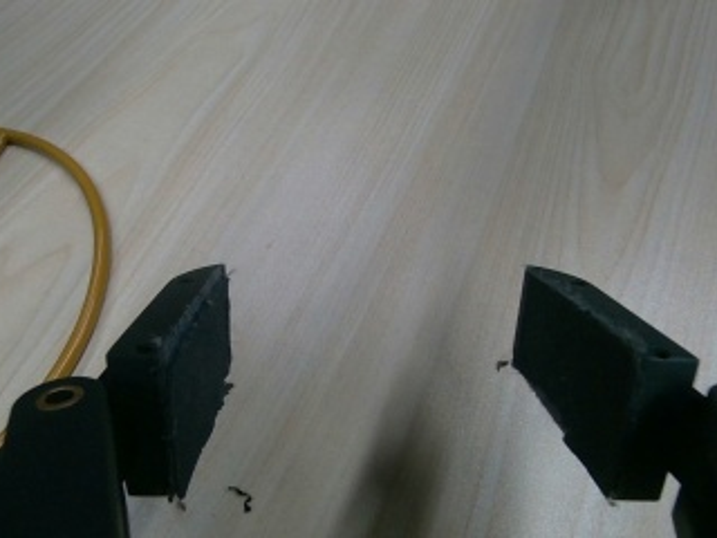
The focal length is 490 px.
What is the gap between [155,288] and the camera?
0.160 m

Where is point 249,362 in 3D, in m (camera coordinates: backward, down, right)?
(-0.147, 0.028, -0.033)

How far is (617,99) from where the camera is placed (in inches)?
7.84

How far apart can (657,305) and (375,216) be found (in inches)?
3.69

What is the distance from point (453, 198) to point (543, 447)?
86 millimetres

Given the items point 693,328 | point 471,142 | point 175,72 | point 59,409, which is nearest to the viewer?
point 59,409

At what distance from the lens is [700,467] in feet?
0.221

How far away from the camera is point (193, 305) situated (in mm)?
83

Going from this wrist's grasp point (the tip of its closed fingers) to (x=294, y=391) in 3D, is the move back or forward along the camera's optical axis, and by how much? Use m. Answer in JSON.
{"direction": "forward", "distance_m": 0.029}

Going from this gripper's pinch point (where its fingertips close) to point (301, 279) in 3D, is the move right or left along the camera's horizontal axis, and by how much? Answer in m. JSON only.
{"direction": "left", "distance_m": 0.022}

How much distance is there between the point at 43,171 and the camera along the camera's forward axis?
0.184m

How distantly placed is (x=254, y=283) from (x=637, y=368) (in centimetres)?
11.6

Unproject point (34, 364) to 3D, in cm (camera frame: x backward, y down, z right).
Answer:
(-14.7, 3.0, -10.2)

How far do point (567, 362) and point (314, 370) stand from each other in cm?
7.8

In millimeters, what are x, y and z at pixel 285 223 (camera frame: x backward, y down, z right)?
(-172, -16, -26)

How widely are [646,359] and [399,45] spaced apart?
18.6 centimetres

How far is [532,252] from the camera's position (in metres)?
0.165

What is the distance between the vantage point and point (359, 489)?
0.427ft

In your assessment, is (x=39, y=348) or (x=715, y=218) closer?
(x=39, y=348)

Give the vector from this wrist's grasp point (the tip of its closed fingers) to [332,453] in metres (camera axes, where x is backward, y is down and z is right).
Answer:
(-0.021, 0.044, -0.011)

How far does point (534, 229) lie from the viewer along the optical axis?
0.170 m

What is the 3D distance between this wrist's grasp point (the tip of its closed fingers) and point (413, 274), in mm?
50

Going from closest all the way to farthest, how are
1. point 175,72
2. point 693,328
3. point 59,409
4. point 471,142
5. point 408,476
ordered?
point 59,409 → point 408,476 → point 693,328 → point 471,142 → point 175,72

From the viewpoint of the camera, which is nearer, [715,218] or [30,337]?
[30,337]

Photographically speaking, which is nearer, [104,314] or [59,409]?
[59,409]

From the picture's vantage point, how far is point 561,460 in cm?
13.4
